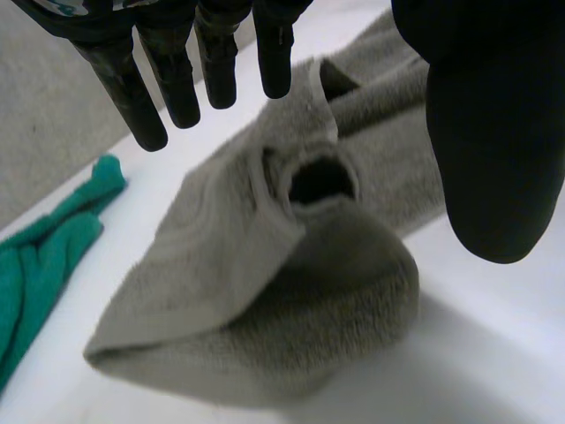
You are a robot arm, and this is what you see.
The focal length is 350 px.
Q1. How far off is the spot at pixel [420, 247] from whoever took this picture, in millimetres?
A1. About 182 mm

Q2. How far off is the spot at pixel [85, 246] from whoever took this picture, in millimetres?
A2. About 364 mm

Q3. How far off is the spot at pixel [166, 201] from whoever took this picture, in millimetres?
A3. About 360 mm

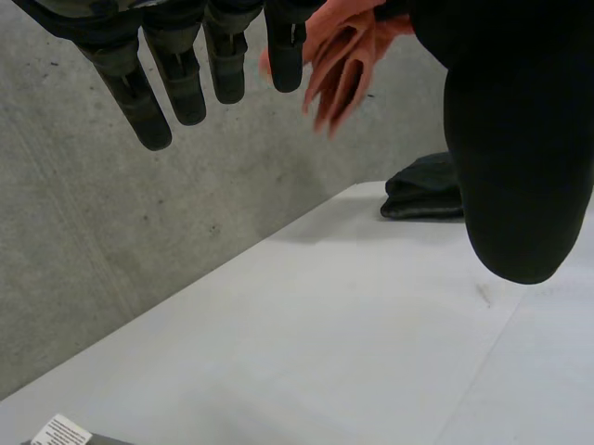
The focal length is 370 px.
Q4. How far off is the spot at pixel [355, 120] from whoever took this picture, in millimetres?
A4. About 1009 mm

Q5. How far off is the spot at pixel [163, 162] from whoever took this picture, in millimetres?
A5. About 669 mm

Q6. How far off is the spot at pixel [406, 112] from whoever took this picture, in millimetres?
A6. About 1170 mm

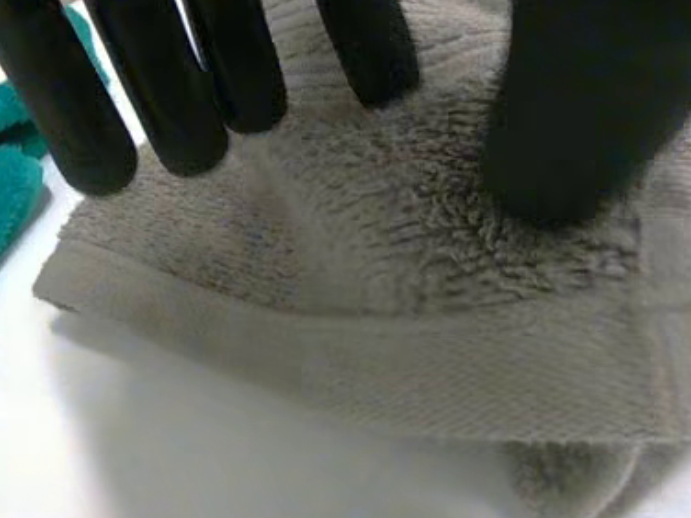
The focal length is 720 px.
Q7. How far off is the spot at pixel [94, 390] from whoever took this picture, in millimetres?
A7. About 191 mm

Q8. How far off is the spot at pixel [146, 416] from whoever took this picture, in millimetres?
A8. About 178 mm

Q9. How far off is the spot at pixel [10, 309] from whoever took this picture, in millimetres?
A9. About 235 mm

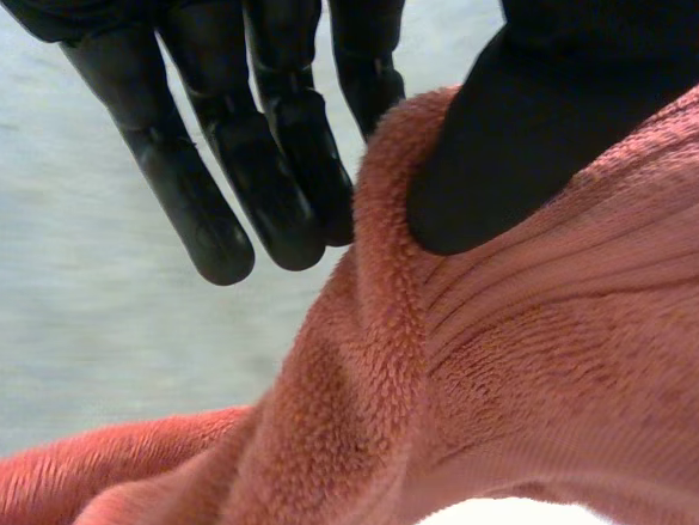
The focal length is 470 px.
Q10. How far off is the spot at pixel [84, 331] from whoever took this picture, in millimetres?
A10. About 544 mm

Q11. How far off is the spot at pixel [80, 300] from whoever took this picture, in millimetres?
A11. About 545 mm

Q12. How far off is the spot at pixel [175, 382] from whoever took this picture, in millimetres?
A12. About 584 mm

